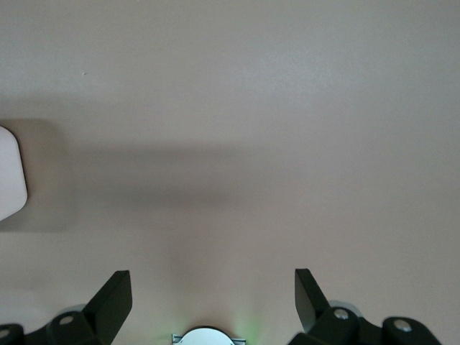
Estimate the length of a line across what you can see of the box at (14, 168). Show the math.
Physical size ≈ 16.5 cm
Edge pixels: (14, 135), (14, 213)
Size in pixels = 213 − 135 = 78 px
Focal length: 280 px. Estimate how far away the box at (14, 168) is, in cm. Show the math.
Distance from the camera = focal length × physical size / size in pixels = 280 × 16.5 / 78 = 59.2 cm
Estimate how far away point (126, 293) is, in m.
0.143
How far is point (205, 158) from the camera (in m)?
0.585
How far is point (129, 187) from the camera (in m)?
0.611
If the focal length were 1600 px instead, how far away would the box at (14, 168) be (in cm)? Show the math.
Distance from the camera = focal length × physical size / size in pixels = 1600 × 16.5 / 78 = 338.5 cm
